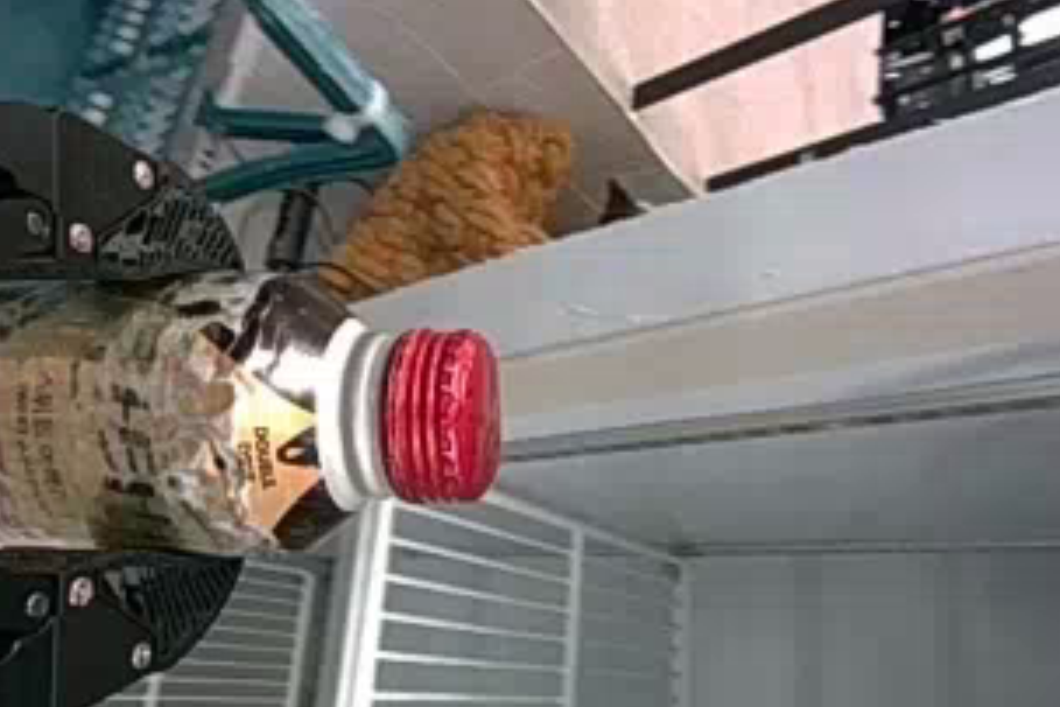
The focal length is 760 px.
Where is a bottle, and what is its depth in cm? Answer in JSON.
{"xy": [187, 414], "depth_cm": 13.5}
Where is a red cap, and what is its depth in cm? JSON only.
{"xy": [442, 421], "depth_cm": 13.7}
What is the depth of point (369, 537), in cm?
34.0
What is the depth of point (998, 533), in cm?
43.2
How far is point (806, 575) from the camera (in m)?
0.544
